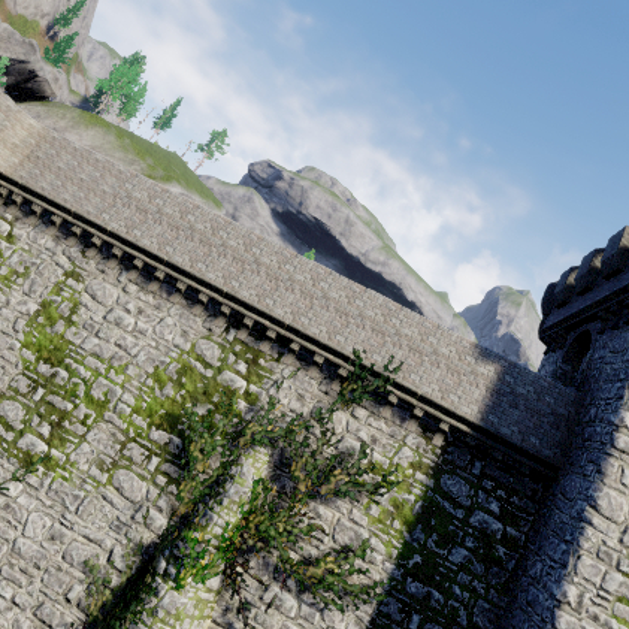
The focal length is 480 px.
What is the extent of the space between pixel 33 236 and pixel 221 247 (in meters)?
7.79

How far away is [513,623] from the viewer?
1475cm

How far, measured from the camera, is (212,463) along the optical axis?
17796 millimetres

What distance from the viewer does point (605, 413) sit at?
14.2m

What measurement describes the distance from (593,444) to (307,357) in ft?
32.4

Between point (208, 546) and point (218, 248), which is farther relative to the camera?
point (218, 248)

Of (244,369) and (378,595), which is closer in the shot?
(378,595)

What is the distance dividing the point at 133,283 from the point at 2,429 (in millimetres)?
6533

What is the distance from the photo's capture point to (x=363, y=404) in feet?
57.6

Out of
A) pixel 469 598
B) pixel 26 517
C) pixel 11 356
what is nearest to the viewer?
pixel 469 598

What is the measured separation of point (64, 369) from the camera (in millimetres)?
19120

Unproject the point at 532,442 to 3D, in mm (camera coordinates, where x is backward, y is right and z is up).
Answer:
(-16120, 7492, -4300)

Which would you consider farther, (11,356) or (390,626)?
(11,356)

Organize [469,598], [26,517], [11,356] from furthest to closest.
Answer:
[11,356] → [26,517] → [469,598]

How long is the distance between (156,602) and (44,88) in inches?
2408

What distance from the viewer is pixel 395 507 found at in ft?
55.0

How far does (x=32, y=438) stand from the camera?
18.7 meters

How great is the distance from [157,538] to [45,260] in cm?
1124

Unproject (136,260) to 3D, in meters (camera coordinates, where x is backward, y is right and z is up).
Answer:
(-19.35, -6.73, 2.22)

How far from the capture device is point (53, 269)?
20.0m

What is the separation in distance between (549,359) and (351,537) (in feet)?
40.9

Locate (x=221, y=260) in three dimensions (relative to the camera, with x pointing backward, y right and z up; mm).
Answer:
(-18776, -3433, 2180)

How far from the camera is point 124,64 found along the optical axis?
7503cm
